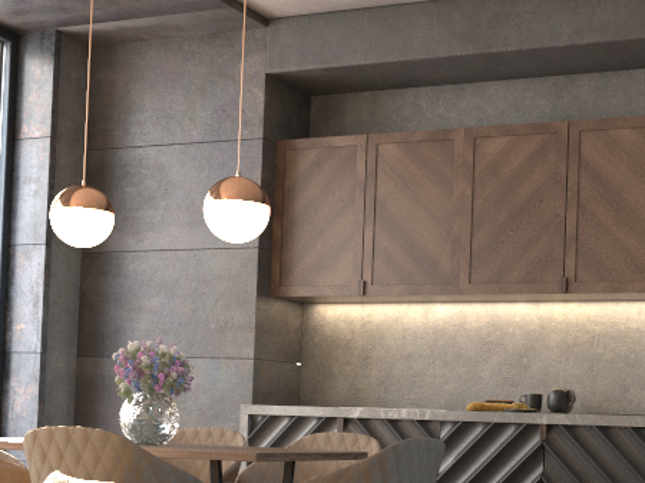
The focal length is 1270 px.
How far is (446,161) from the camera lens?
6.63 meters

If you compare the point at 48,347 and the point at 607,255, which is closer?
the point at 607,255

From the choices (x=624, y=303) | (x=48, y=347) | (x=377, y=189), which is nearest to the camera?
(x=624, y=303)

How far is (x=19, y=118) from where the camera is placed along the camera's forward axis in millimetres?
7455

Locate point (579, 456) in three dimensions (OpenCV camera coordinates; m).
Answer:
(1.21, 1.01, 5.81)

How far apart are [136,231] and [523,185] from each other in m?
2.29

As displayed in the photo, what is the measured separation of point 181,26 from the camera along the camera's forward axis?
284 inches

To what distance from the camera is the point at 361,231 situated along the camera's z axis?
22.3ft

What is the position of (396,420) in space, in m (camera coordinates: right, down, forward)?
(0.37, 0.90, 6.31)

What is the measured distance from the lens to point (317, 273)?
692 cm

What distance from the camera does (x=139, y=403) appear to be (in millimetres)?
4666

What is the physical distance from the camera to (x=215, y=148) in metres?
7.18

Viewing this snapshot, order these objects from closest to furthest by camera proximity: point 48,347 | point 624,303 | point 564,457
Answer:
point 564,457, point 624,303, point 48,347

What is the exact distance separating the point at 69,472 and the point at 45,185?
367 centimetres

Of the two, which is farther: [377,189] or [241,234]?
[377,189]

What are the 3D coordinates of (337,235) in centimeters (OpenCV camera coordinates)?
(8, -3, 689)

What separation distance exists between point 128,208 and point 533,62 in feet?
8.07

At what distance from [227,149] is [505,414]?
2.23 metres

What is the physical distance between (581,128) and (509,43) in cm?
55

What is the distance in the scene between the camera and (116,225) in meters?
7.44

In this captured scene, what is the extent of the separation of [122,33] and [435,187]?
2051mm

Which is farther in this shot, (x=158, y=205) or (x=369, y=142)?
(x=158, y=205)

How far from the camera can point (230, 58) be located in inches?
284
